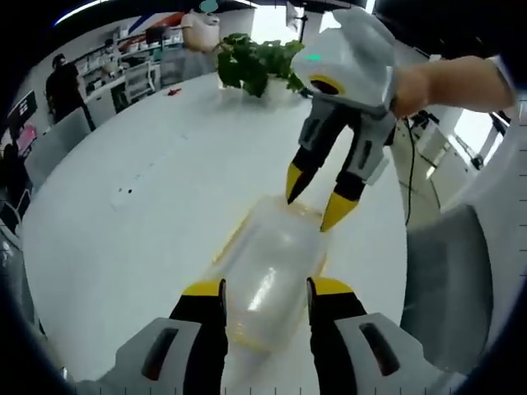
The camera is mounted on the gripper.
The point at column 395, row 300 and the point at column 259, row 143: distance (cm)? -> Straight line: 46.9cm.
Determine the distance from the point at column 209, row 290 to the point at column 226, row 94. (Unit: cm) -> Close to 77.1cm.
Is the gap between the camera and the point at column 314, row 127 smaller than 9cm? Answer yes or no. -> No
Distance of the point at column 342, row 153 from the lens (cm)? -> 45.4cm.
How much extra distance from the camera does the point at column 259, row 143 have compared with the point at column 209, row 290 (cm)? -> 34.7cm more distance.
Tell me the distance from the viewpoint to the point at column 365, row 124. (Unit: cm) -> About 12.5cm from the camera.
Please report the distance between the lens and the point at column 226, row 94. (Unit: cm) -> It's 65.1cm away.
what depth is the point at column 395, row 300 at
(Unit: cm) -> Roughly 21.0cm.
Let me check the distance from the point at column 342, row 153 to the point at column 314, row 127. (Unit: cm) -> Somewhere around 33.4cm.
